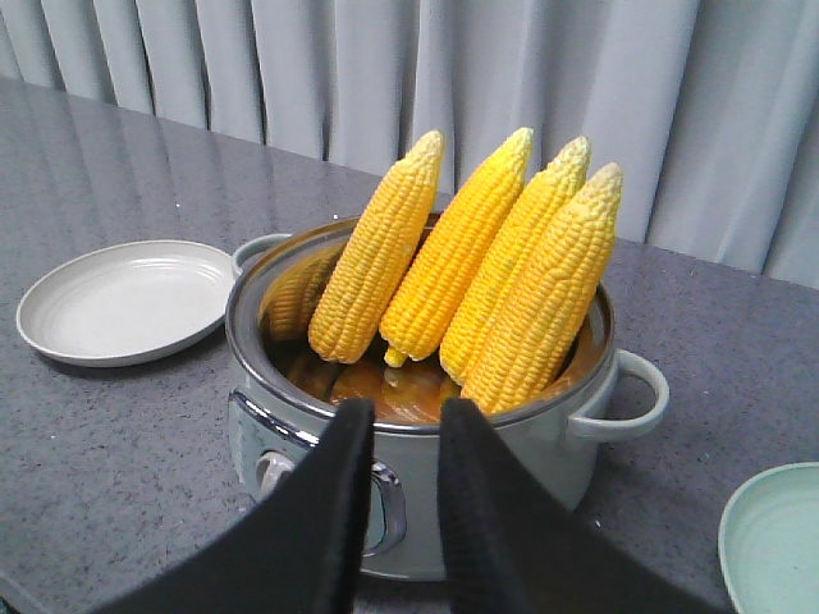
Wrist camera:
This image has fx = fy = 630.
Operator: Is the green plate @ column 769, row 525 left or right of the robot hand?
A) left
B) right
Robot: B
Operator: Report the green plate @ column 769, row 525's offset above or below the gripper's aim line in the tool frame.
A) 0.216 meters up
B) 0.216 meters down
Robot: B
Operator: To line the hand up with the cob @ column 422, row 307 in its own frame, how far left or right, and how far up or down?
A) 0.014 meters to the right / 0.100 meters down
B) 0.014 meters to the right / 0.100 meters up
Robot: A
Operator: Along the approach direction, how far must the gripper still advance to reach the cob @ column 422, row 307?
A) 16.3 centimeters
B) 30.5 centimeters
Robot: B
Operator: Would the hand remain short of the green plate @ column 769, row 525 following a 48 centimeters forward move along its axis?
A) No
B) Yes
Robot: A
